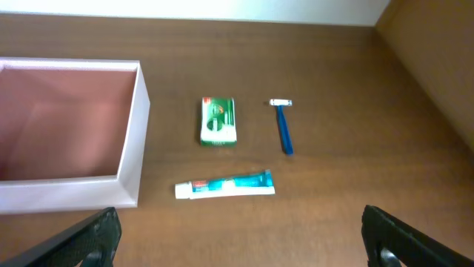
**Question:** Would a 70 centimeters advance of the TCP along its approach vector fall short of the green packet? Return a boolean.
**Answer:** False

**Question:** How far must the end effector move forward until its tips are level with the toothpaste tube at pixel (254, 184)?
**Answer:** About 22.4 centimeters

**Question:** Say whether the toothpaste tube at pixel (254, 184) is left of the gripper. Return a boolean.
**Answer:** False

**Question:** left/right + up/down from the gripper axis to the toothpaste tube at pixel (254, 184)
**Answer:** Right: 2.8 centimeters and down: 14.8 centimeters

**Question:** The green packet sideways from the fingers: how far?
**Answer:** Left: 3.0 centimeters

